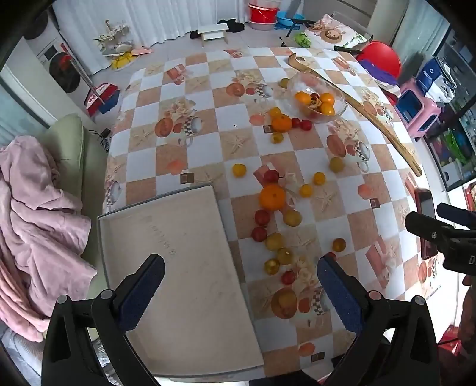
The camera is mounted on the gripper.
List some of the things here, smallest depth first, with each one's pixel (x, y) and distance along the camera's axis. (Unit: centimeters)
1. white rectangular tray: [197, 322]; 23.4 cm
2. yellow-green round fruit: [284, 255]; 24.5 cm
3. yellow-green round fruit: [271, 266]; 24.6 cm
4. yellow-green round fruit: [274, 241]; 25.0 cm
5. red cherry tomato: [288, 278]; 25.6 cm
6. red cherry tomato: [259, 234]; 25.8 cm
7. yellow-green round fruit: [292, 218]; 26.2 cm
8. red cherry tomato: [262, 217]; 26.5 cm
9. red cherry tomato: [271, 176]; 28.4 cm
10. yellow-green round fruit: [336, 164]; 29.1 cm
11. red cherry tomato: [306, 125]; 30.8 cm
12. red cherry tomato: [296, 122]; 30.9 cm
13. clear glass bowl: [310, 83]; 32.8 cm

